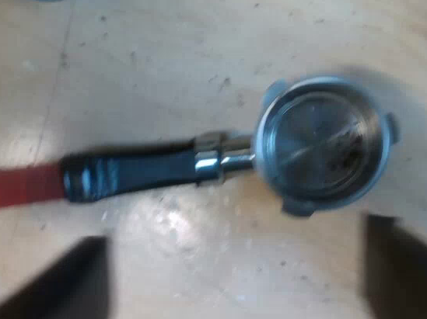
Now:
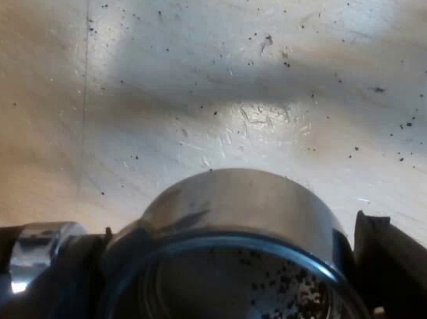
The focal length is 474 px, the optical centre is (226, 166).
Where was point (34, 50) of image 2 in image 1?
[4, 88]
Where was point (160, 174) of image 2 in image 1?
[113, 210]
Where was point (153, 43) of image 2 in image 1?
[124, 88]
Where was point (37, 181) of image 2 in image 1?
out of view
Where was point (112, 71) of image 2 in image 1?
[80, 110]
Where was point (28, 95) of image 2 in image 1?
out of view
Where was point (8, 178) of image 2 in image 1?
out of view
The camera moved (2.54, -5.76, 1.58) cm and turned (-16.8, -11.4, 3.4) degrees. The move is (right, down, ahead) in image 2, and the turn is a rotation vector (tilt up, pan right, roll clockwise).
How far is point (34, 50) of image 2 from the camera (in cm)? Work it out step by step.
In image 1: (4, 88)
Lens distortion: small
Without the rotation = (4, 88) rotated by (16.8, 11.4, -3.4) degrees = (88, -44)
Disparity in y = -44 − 50 = -94 px
Pixels from centre = -44 − 166 = -210 px
Depth = (focal length × move down − pixels from centre × move ahead) / disparity = (474 × (-5.76) − (-210) × 1.58) / (-94) = (-2730.24 − (-331.8)) / (-94) = -2398.44 / (-94) = 25.5 cm
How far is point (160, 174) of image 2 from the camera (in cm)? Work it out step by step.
In image 1: (113, 210)
Lens distortion: small
Without the rotation = (113, 210) rotated by (16.8, 11.4, -3.4) degrees = (208, 74)
Disparity in y = 74 − 174 = -100 px
Pixels from centre = 74 − 166 = -92 px
Depth = (focal length × move down − pixels from centre × move ahead) / disparity = (474 × (-5.76) − (-92) × 1.58) / (-100) = (-2730.24 − (-145.36)) / (-100) = -2584.88 / (-100) = 25.8 cm
